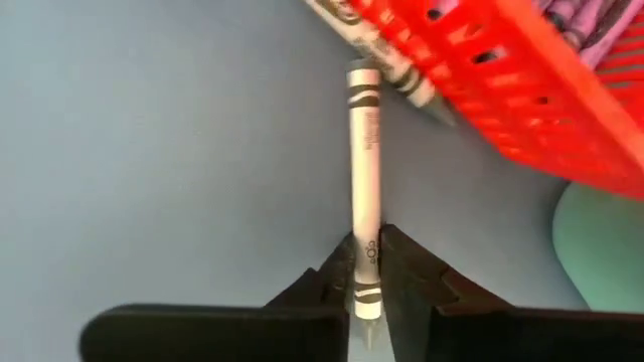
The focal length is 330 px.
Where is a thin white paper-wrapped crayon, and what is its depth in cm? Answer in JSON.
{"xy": [363, 172], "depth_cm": 9.6}
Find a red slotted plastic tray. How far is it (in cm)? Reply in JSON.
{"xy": [483, 81], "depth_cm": 7.6}
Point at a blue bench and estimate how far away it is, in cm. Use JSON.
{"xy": [151, 151], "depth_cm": 9.0}
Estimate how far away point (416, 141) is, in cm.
10.3
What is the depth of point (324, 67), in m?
0.096
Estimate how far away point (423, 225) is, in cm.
10.6
